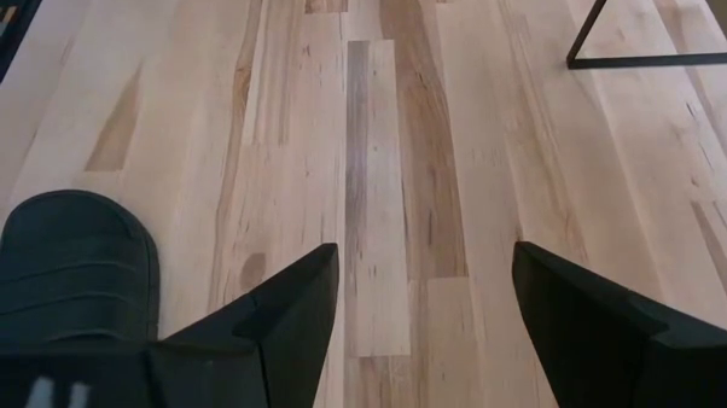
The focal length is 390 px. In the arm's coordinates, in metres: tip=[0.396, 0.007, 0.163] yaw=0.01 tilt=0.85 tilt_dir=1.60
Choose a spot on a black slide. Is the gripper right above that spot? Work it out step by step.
Black slide: pixel (79, 257)
Going straight down, the gripper lands at: (416, 340)
Gap right in the image ≈ -0.206 m
Gap up in the image ≈ 0.039 m
Image right, in the arm's axes = (cos(yaw), sin(yaw)) = (cos(0.01), sin(0.01)) = (1.000, 0.010)
Image up, in the arm's axes = (-sin(yaw), cos(yaw)) = (-0.010, 1.000)
Move = gap right × image right + gap up × image up = -0.206 × (1.000, 0.010) + 0.039 × (-0.010, 1.000) = (-0.206, 0.037) m
Target = tip + move = (0.396, 0.007) + (-0.206, 0.037) = (0.190, 0.044) m
Length of the move = √((-0.206)² + 0.037²) = 0.209 m
Lined up (within 0.02 m)? 0.209 ≥ 0.02, so no
